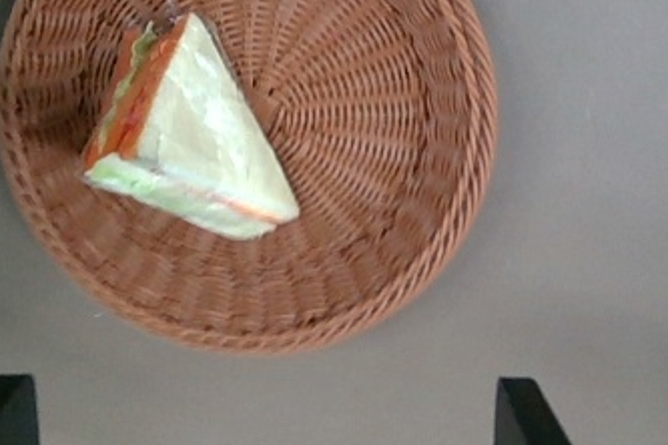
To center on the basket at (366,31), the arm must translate right.
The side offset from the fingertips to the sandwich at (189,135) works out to 6 centimeters to the left.
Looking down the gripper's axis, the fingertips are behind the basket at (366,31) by 33 centimeters.
